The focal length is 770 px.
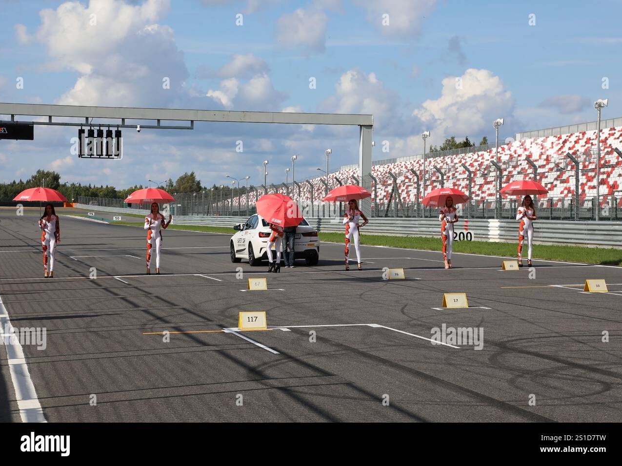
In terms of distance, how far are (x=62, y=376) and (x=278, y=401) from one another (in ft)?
7.67

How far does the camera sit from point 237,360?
795 cm

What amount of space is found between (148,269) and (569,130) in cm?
6029

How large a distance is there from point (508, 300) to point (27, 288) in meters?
9.53

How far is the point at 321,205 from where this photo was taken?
166ft

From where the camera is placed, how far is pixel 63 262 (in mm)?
22974

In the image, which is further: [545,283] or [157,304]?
[545,283]

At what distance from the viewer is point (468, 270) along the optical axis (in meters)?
19.4

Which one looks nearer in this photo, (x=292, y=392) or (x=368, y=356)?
(x=292, y=392)

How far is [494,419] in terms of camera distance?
5.60 metres

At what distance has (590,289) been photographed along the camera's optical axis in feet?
47.1

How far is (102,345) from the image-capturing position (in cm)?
888

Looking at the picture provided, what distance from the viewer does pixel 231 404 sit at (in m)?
6.07

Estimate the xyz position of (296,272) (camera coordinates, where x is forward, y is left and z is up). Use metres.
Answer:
(19.19, 0.35, -0.98)

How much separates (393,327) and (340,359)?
225cm

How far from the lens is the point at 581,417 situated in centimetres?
568

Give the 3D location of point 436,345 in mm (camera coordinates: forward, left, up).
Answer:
(8847, -1454, -1299)

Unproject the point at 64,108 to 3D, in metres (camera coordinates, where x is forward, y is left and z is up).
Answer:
(39.79, 12.81, 6.44)

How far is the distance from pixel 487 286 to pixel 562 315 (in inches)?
168

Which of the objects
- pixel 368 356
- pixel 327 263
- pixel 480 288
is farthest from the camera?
pixel 327 263

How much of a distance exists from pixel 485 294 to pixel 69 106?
31182 mm

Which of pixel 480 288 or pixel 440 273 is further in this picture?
pixel 440 273

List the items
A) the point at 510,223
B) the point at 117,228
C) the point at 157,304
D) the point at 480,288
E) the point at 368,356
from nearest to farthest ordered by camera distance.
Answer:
the point at 368,356 → the point at 157,304 → the point at 480,288 → the point at 510,223 → the point at 117,228
